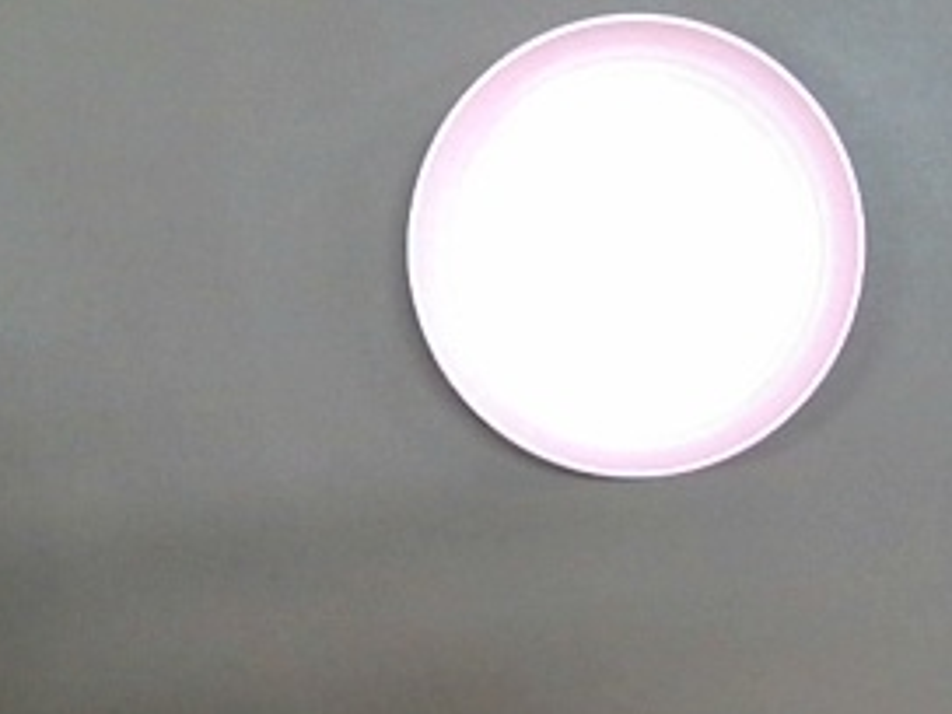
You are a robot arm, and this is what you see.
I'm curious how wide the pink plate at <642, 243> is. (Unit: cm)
19.7 cm
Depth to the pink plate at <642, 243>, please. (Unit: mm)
593 mm
